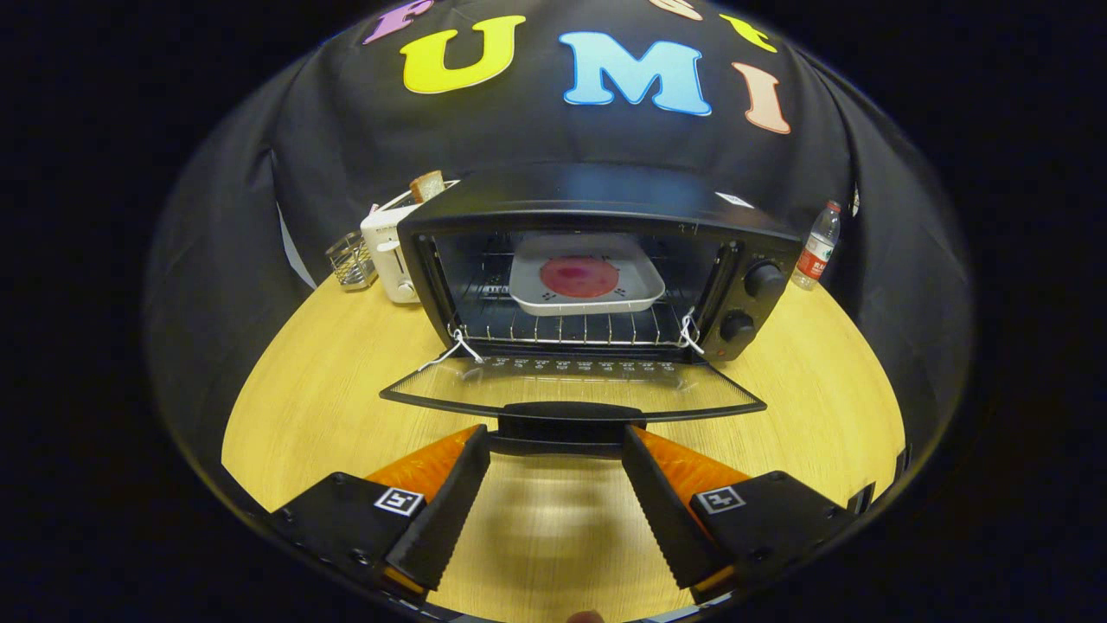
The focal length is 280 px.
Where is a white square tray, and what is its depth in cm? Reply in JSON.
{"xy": [537, 298], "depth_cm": 26.3}
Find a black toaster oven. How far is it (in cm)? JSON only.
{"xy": [605, 208], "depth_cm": 15.6}
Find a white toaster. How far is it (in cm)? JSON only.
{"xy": [389, 254], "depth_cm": 26.8}
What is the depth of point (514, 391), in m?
0.25
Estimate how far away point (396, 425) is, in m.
0.21
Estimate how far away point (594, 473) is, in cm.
19.0
